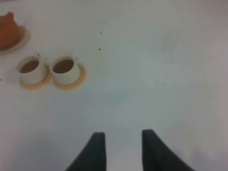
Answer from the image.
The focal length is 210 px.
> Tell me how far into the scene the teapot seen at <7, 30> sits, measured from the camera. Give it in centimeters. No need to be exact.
53 cm
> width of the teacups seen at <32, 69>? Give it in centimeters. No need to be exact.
5 cm
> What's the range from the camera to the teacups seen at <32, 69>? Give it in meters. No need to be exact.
0.46 m
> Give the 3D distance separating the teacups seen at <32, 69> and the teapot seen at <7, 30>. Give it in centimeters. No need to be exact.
15 cm
